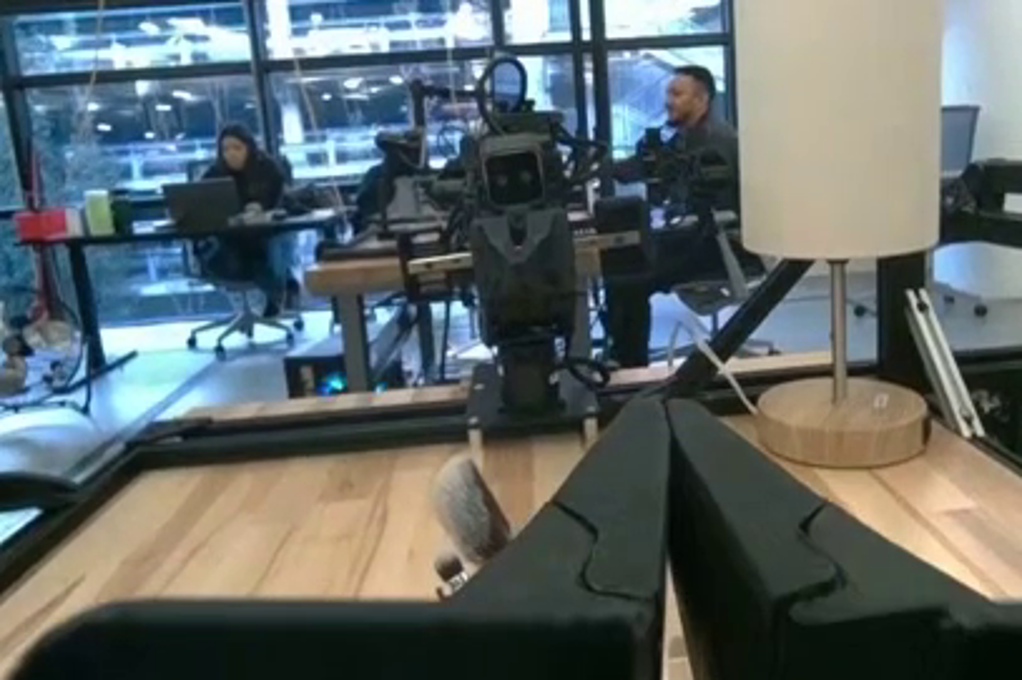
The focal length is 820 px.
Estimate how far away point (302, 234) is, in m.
4.14
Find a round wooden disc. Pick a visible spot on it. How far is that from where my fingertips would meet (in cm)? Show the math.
Where the fingertips would meet: pixel (668, 441), depth ≈ 11.0 cm
Round wooden disc: pixel (865, 430), depth ≈ 65.5 cm
Forward = object depth - fingertip depth = 65.5 - 11.0 = 54.5 cm
Right of the fingertips ≈ 20.9 cm
Down from the fingertips ≈ 8.7 cm
Straight-line distance = √(forward² + right² + down²) = √(54.5² + 20.9² + 8.7²) = 59.0 cm
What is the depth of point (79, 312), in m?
4.16
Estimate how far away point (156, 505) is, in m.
0.68
